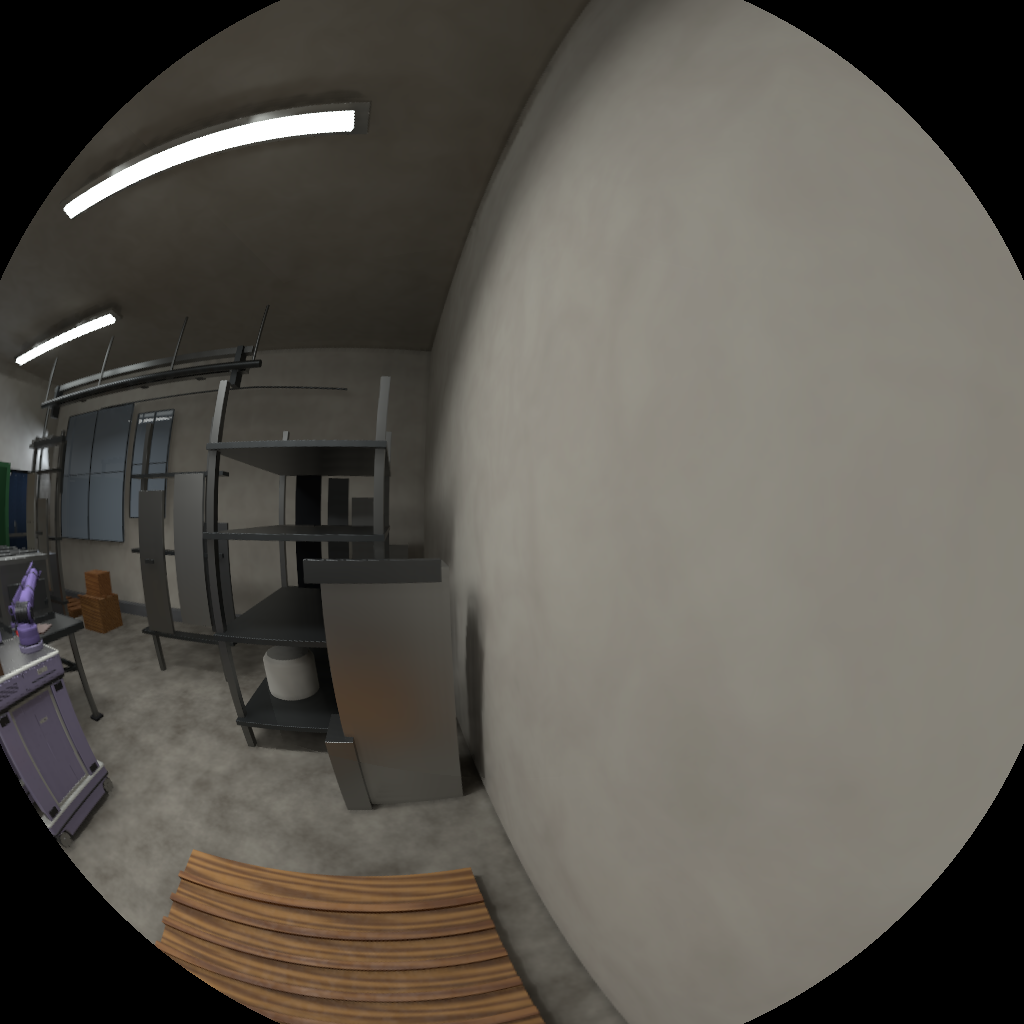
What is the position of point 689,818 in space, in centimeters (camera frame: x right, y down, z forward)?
(28.9, 49.9, 33.4)

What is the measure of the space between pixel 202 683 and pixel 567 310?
4.10m

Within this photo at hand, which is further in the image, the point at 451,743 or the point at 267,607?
the point at 267,607

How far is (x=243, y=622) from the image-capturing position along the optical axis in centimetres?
176.9

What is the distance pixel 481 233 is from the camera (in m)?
1.79

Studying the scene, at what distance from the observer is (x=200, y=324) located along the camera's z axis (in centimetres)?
263.9

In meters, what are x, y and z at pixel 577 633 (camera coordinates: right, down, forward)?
(0.150, 0.278, 0.732)

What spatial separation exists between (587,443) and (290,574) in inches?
190.08

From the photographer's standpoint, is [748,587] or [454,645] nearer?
[748,587]

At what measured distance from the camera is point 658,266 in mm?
444

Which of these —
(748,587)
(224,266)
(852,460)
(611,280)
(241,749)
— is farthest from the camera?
(224,266)

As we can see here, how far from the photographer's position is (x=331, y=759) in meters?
1.24

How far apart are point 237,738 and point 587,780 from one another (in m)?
2.63

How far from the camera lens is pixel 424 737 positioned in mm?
1456

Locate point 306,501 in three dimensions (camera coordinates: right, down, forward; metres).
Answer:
(-2.087, -0.107, 3.007)

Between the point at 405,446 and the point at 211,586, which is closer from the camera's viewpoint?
the point at 211,586

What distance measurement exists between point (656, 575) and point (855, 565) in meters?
0.32

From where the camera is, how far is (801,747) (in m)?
0.22

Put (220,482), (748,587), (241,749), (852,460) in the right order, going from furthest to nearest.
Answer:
(220,482) > (241,749) > (748,587) > (852,460)

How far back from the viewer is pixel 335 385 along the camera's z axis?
14.008ft

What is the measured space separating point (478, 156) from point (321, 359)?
3.81 meters

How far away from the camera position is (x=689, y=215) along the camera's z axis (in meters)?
0.35

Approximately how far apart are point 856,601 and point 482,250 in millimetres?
2401
